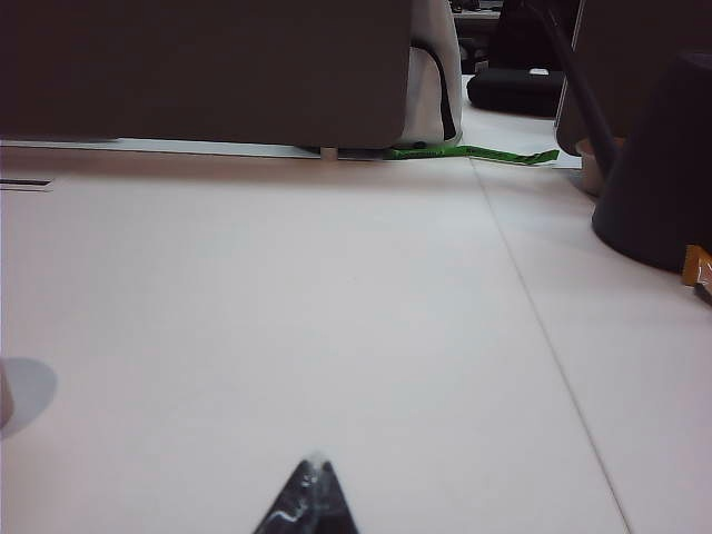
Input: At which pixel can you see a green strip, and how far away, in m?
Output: (x=473, y=154), 0.73 metres
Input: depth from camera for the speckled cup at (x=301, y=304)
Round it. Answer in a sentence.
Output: The camera can't see the speckled cup from here.
